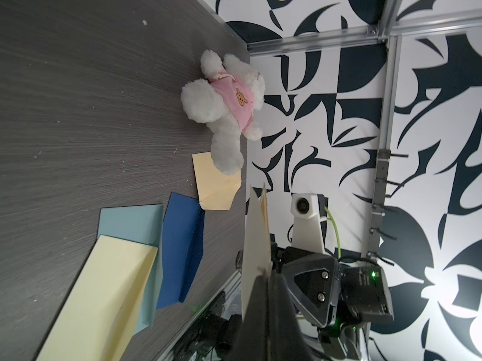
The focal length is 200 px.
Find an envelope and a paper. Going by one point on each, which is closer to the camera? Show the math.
Envelope: pixel (183, 224), depth ≈ 46.4 cm
Paper: pixel (92, 330), depth ≈ 30.2 cm
Depths: 30.2 < 46.4
Closer to the camera: paper
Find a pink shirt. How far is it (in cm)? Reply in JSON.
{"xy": [235, 92], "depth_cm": 48.4}
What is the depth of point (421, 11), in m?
0.508
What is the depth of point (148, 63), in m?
0.356
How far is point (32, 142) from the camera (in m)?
0.230
